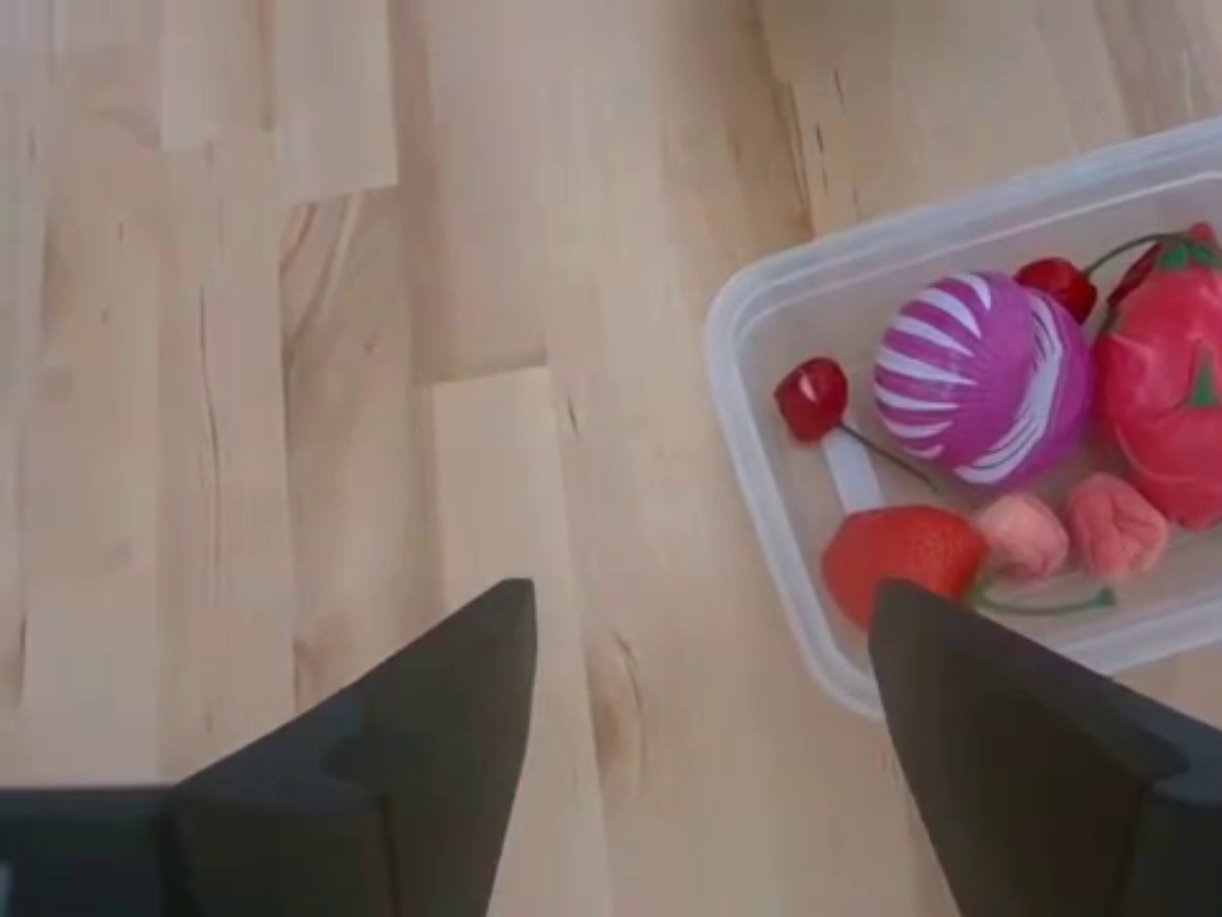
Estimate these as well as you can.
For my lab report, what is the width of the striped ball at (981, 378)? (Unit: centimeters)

approx. 5.7 cm

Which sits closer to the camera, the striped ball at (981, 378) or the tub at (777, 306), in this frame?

the striped ball

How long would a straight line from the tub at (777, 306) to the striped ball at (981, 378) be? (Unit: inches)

approx. 3.0 in

